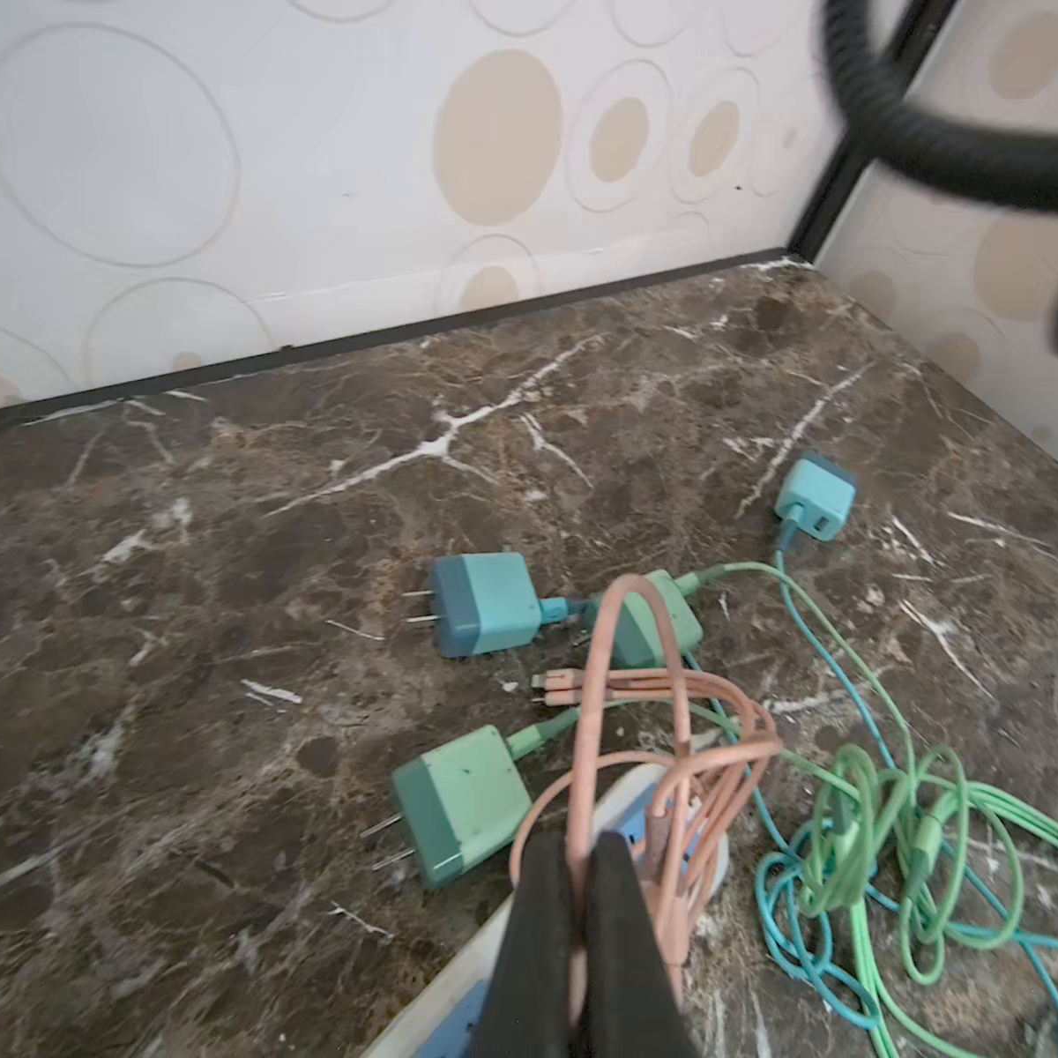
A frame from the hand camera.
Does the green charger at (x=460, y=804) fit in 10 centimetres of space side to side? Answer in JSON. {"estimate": true}
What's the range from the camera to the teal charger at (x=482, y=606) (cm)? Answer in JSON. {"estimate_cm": 27.2}
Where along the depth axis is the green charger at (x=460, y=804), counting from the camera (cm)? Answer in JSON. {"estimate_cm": 22.3}
